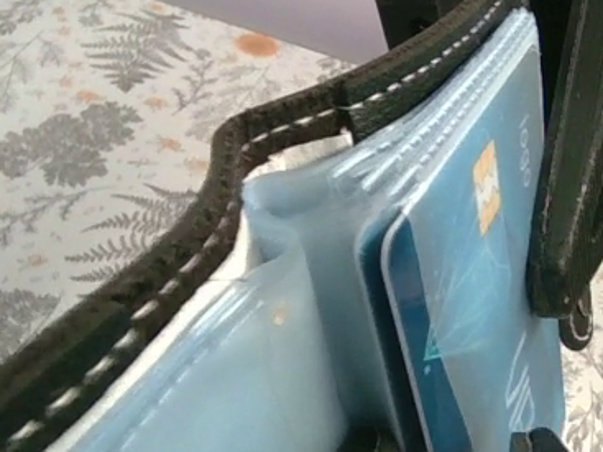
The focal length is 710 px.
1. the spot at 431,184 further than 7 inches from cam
No
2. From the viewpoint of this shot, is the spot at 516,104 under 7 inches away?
Yes
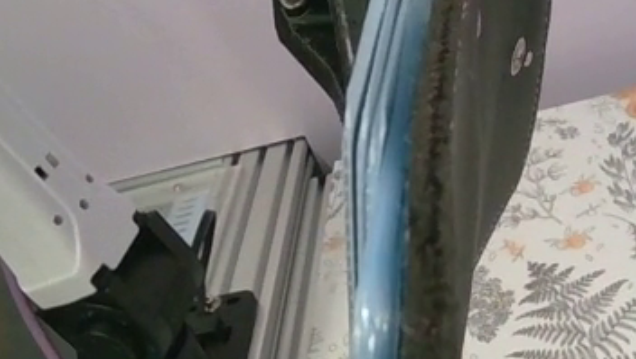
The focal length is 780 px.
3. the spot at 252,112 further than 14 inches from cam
Yes
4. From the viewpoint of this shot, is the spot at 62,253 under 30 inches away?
Yes
